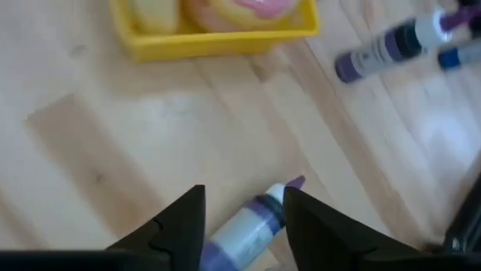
how far the small bottle at (239, 241) from gripper fingers

Around 96 mm

